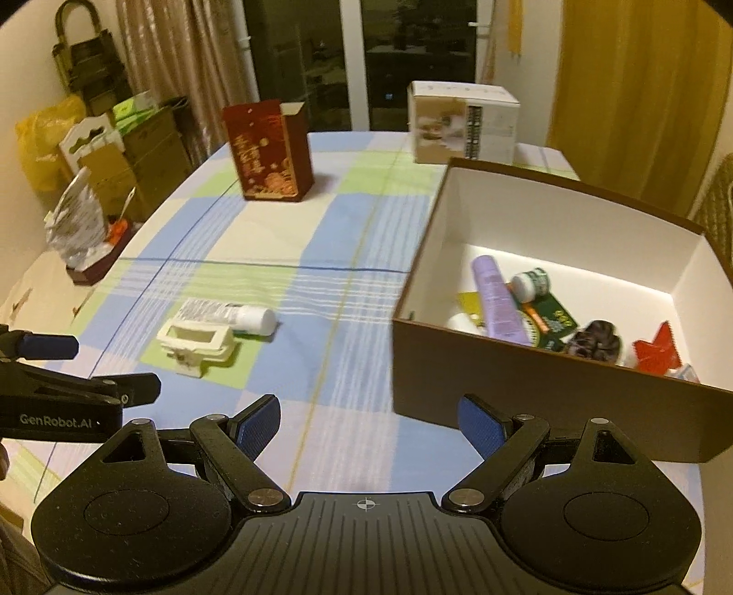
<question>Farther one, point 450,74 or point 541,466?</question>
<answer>Point 450,74 is further away.</answer>
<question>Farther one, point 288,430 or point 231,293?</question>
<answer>Point 231,293 is further away.</answer>
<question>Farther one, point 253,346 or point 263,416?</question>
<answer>Point 253,346 is further away.</answer>
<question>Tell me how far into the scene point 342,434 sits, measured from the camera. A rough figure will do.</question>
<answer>Its depth is about 274mm.</answer>
